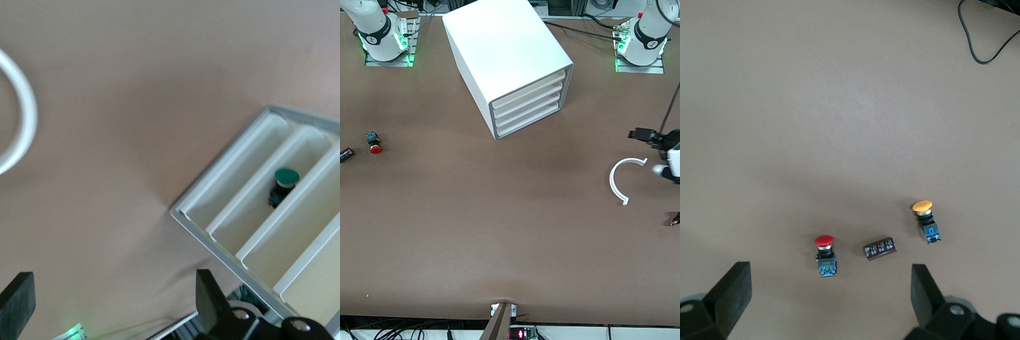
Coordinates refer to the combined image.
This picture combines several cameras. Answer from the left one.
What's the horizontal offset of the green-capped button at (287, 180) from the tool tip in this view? right: 26.9 cm
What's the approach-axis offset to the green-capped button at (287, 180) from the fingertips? 30.0 cm
